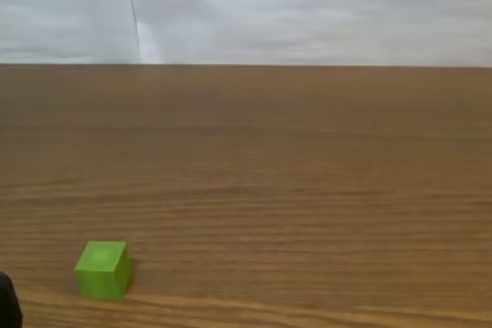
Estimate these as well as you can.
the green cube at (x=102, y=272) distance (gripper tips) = 9.2 inches
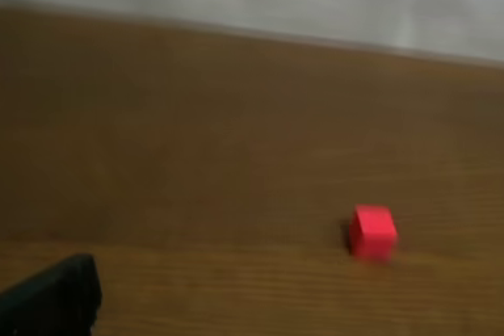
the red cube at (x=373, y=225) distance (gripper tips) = 8.8 inches
